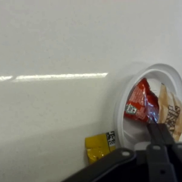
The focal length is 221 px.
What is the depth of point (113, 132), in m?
0.176
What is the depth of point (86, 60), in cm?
15.2
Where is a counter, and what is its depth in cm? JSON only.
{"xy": [28, 121], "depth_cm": 13.1}
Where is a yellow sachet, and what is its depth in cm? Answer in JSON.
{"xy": [97, 148], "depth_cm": 16.5}
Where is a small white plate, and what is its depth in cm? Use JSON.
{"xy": [136, 131], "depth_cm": 18.6}
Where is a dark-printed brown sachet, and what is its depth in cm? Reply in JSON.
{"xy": [171, 108], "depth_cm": 19.6}
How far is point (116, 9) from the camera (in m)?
0.163
